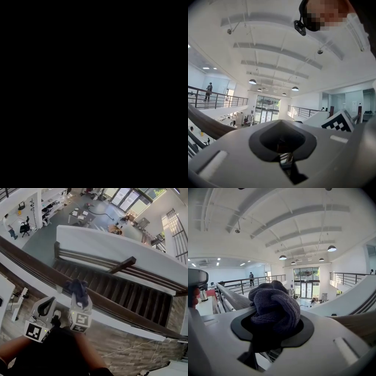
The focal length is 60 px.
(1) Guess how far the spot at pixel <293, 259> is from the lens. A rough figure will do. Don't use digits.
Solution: Five hundred fifteen centimetres
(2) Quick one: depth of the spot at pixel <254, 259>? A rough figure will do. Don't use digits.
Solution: Two hundred fifty-five centimetres
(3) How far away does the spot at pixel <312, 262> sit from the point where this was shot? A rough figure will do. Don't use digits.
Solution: Four hundred fifty centimetres
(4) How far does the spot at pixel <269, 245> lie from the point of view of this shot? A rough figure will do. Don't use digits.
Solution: Two hundred ninety-two centimetres
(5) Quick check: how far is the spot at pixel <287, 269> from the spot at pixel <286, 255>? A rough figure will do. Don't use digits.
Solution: One hundred sixty-eight centimetres
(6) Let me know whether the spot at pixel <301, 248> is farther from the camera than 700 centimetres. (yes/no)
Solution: No
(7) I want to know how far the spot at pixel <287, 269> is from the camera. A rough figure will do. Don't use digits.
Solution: Five hundred eighty-six centimetres
